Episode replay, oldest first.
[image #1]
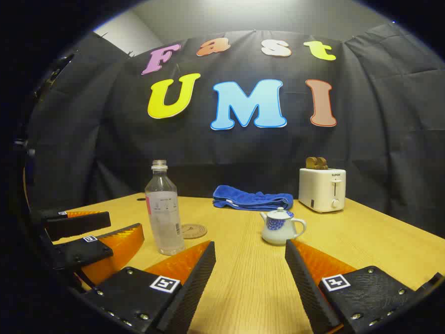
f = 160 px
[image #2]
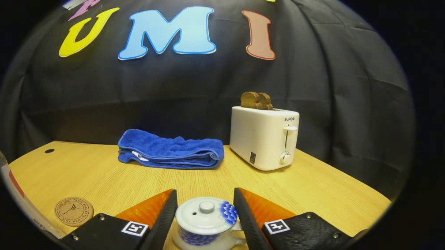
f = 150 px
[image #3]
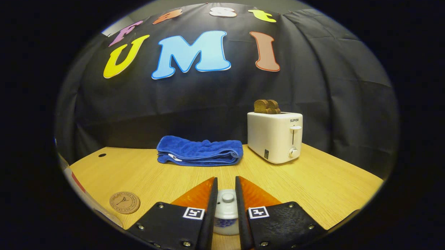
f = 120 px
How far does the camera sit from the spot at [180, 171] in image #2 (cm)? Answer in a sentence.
Measured from the camera, the spot at [180, 171] in image #2 is 30.9 cm away.
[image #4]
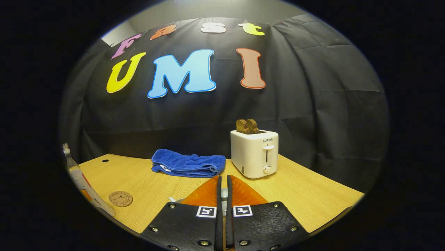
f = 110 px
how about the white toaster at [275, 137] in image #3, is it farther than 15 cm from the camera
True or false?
True.
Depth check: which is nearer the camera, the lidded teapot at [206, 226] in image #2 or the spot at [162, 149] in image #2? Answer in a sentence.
Looking at the lidded teapot at [206, 226] in image #2 and the spot at [162, 149] in image #2, what sits nearer the lens is the lidded teapot at [206, 226] in image #2.
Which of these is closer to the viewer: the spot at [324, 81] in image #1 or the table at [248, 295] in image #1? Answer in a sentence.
In the depth comparison of the spot at [324, 81] in image #1 and the table at [248, 295] in image #1, the closer one is the table at [248, 295] in image #1.
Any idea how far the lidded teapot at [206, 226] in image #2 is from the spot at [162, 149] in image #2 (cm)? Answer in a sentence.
The distance from the lidded teapot at [206, 226] in image #2 to the spot at [162, 149] in image #2 is 33.2 cm.
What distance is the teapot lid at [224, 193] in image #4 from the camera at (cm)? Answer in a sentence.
The teapot lid at [224, 193] in image #4 lies at roughly 9.3 cm from the camera.
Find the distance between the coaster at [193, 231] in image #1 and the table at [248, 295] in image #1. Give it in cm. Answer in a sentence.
As the crow flies, the coaster at [193, 231] in image #1 to the table at [248, 295] in image #1 is 25.1 cm.
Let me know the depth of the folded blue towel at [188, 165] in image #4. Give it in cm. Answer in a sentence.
Relative to the camera, the folded blue towel at [188, 165] in image #4 sits at a depth of 41.7 cm.
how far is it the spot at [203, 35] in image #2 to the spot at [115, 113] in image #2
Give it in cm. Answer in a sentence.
The actual distance between the spot at [203, 35] in image #2 and the spot at [115, 113] in image #2 is close to 45.3 cm.
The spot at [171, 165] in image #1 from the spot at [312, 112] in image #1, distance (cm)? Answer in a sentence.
From the spot at [171, 165] in image #1 to the spot at [312, 112] in image #1 it is 76.5 cm.
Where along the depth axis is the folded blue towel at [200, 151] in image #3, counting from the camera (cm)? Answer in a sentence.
The camera sees the folded blue towel at [200, 151] in image #3 at a depth of 39.6 cm.
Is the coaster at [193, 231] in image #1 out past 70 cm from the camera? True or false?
False.
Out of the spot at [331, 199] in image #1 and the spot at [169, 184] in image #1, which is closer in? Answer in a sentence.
For the spot at [331, 199] in image #1 versus the spot at [169, 184] in image #1, closer to the camera is the spot at [169, 184] in image #1.
